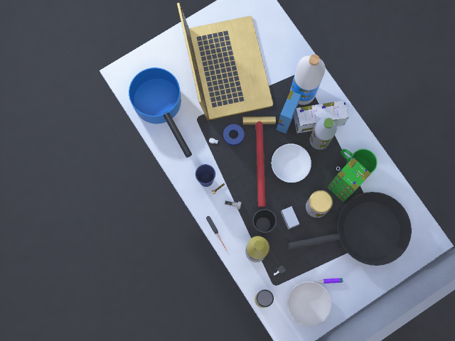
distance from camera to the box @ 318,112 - 2.22 m
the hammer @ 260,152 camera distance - 2.27 m
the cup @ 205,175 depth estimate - 2.27 m
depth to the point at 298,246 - 2.16 m
